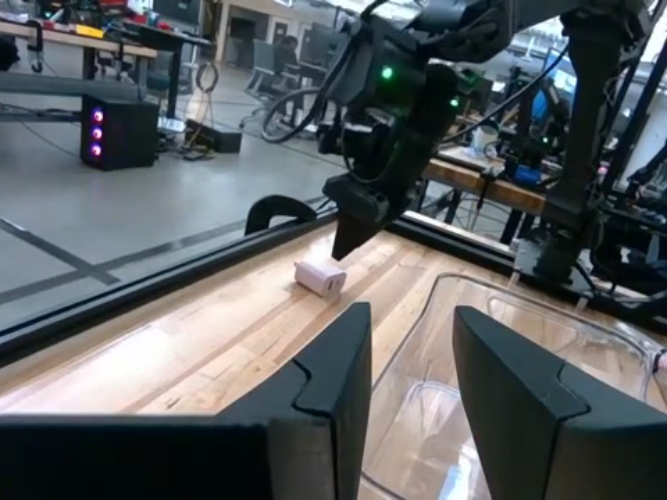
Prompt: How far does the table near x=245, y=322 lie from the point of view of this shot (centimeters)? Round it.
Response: 43 centimeters from the camera.

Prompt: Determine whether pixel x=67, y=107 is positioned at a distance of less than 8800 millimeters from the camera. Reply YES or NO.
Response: YES

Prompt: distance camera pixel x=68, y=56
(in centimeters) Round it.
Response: Looks like 376 centimeters.

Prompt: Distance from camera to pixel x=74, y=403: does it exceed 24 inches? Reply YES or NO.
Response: NO

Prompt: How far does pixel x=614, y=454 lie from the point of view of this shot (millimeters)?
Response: Somewhere near 44 millimeters.

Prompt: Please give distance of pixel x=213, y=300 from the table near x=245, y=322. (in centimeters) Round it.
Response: About 5 centimeters.

